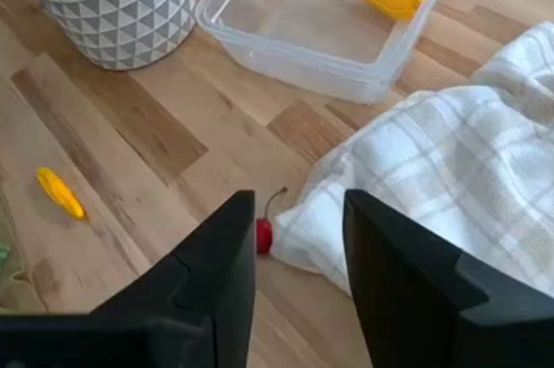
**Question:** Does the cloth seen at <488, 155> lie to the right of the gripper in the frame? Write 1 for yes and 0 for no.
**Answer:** 1

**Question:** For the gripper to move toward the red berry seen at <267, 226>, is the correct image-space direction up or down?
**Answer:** Down

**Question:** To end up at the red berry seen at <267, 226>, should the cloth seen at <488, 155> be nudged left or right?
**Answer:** Left

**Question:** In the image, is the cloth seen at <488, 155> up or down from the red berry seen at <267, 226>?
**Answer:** Up

